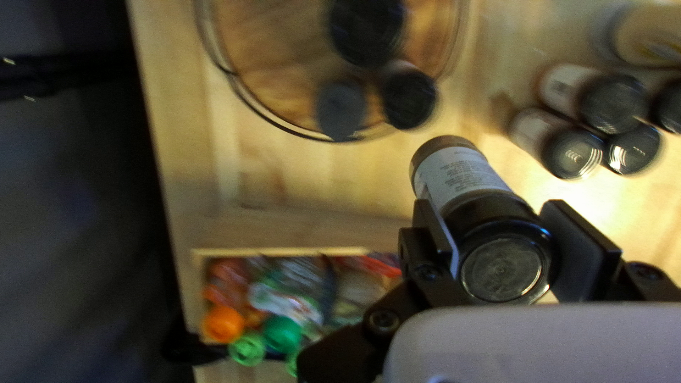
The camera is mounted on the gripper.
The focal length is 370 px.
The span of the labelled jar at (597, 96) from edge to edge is 45 millimetres.
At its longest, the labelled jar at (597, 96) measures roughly 99 millimetres.
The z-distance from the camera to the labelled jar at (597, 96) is 289 millimetres.
